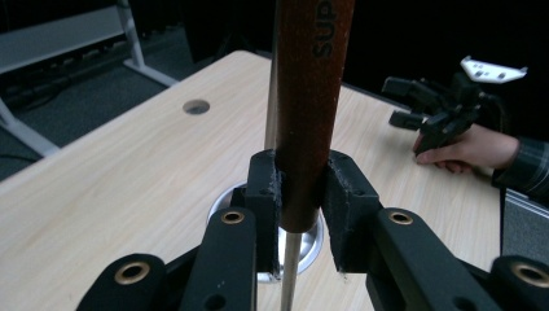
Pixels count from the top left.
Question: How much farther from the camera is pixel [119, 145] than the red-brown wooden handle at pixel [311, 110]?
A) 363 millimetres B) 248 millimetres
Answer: A)

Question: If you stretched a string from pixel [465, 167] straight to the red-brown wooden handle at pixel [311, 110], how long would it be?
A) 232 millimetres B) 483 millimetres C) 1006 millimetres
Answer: B)

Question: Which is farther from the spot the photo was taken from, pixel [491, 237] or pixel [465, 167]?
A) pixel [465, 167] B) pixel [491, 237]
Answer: A)

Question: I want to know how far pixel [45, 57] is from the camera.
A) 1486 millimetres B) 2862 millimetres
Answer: A)

